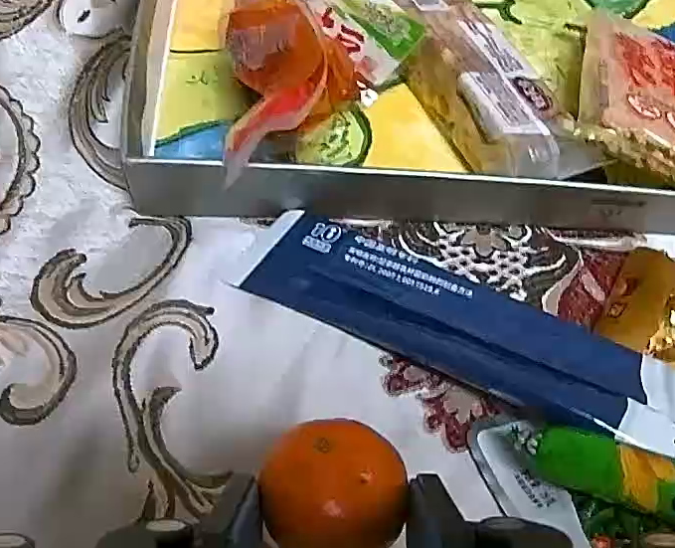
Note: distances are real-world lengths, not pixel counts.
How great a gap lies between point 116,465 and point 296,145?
151 mm

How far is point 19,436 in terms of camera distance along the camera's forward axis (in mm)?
187

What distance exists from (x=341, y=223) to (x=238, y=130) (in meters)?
0.057

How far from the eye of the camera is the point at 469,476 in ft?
0.700

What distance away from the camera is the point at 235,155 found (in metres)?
0.235

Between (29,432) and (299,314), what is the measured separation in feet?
0.306

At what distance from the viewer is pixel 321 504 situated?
137 millimetres

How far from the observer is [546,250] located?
0.272m

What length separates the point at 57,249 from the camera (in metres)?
0.241

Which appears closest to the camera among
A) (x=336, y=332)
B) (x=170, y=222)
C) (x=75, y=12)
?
(x=336, y=332)

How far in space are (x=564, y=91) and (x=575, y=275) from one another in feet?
0.347

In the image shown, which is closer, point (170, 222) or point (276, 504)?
point (276, 504)

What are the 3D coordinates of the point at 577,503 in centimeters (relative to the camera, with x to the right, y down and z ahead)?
(7.1, 6.7, 20.2)

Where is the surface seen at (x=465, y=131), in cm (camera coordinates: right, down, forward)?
(5.0, -5.6, 28.4)

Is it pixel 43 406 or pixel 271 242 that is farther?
pixel 271 242

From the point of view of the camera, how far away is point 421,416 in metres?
0.224

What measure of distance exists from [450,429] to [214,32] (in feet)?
0.675

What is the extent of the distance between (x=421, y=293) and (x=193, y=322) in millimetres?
74

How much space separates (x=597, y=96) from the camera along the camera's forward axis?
0.277m

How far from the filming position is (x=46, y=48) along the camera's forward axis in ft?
0.900

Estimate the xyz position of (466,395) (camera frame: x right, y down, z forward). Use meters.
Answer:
(0.041, 0.038, 0.230)

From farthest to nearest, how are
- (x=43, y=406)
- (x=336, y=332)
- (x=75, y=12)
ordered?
(x=75, y=12)
(x=336, y=332)
(x=43, y=406)

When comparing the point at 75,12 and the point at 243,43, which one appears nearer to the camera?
the point at 243,43
